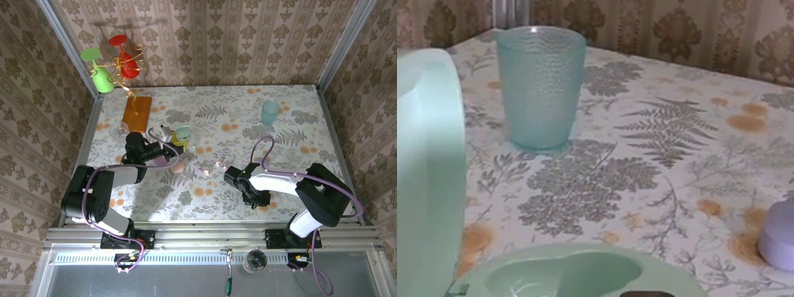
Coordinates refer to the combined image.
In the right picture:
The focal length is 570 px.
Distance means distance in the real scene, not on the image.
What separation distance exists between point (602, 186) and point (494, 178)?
0.089 meters

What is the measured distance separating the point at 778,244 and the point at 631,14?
1.657 feet

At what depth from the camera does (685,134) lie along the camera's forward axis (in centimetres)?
57.2

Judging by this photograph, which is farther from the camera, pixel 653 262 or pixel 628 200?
pixel 628 200

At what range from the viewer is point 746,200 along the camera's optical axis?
0.469m

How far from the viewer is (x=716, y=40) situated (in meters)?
0.779

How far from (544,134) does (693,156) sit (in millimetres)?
138

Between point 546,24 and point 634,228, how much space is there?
52.8 cm

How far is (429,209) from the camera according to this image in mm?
92

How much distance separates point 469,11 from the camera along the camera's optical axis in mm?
811

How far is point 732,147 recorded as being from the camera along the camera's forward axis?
0.552 m

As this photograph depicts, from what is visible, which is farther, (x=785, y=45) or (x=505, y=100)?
(x=785, y=45)

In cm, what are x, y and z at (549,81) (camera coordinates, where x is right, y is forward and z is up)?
(-3.9, 47.6, 5.5)

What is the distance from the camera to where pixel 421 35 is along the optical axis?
72.9 centimetres

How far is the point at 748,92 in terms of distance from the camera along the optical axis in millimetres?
684

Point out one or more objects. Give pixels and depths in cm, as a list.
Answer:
- lilac case [791,235]: 38.7 cm

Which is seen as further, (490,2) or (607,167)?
(490,2)

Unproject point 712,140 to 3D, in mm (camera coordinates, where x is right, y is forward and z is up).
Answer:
(113, 562, 7)
